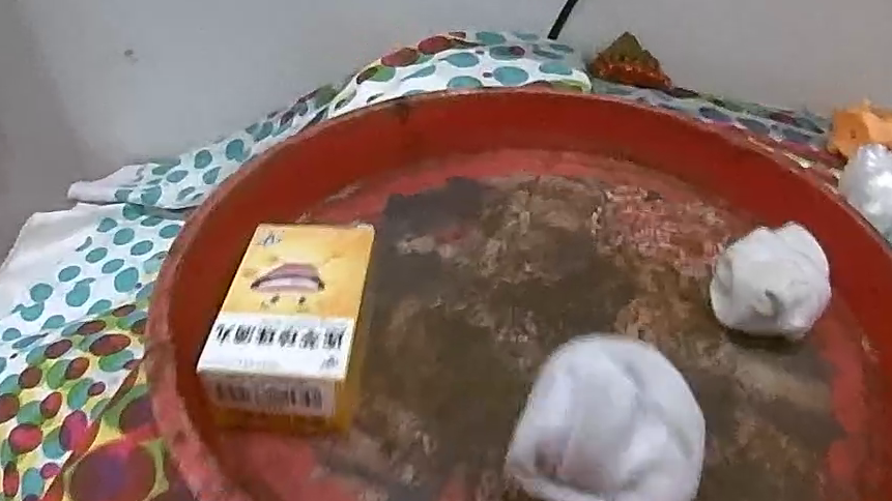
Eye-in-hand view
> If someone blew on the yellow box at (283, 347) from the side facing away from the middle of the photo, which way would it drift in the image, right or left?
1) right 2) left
1
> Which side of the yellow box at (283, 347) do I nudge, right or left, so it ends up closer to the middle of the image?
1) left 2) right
1
